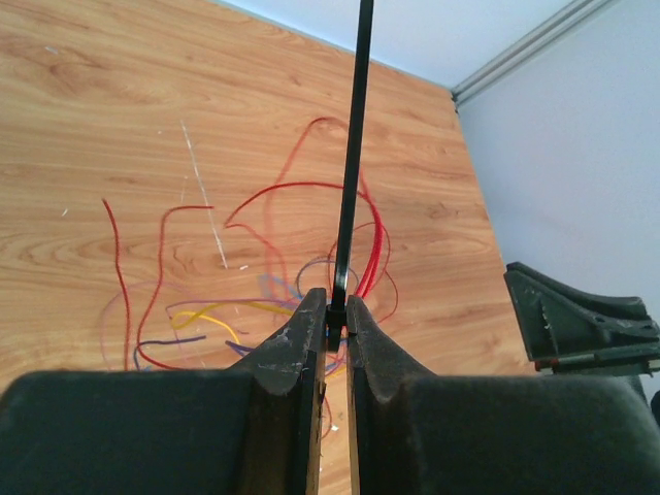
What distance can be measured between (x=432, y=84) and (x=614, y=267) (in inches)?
19.23

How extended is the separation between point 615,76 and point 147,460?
33.55 inches

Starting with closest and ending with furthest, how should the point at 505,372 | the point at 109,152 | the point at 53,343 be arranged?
the point at 53,343
the point at 109,152
the point at 505,372

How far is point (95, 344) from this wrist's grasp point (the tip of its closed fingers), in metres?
0.265

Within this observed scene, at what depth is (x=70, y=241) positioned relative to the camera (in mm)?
333

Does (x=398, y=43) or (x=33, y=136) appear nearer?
(x=33, y=136)

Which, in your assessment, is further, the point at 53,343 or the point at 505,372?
the point at 505,372

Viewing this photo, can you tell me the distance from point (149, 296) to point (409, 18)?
22.91 inches

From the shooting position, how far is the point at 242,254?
1.402 feet

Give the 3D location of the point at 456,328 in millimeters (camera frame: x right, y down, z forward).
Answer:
(181, 117, 606)

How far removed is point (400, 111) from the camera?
0.697 metres

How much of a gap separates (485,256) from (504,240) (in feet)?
0.423

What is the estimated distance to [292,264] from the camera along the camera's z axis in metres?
0.461

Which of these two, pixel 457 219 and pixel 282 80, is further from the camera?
pixel 457 219

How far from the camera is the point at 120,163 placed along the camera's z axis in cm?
37.7

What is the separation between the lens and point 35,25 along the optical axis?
36.8 cm

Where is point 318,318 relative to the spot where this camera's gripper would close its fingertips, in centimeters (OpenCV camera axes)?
(-0.5, 0.1, -2.9)

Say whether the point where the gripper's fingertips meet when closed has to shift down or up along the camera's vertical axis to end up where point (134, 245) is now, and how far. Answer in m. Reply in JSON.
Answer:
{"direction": "up", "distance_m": 0.023}

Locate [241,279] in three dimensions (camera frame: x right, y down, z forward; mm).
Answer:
(-98, 30, 418)

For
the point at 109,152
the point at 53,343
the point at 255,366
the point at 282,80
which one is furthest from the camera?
the point at 282,80

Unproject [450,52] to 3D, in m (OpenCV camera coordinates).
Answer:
(0.215, -0.375, 0.753)

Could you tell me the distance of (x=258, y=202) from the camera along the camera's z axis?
458 millimetres

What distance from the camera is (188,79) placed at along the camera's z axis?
0.452 meters

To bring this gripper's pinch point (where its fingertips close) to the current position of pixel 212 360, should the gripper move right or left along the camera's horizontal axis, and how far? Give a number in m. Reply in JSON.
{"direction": "left", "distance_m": 0.114}

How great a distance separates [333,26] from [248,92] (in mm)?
236

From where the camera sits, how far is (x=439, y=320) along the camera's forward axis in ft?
1.937

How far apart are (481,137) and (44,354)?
32.63 inches
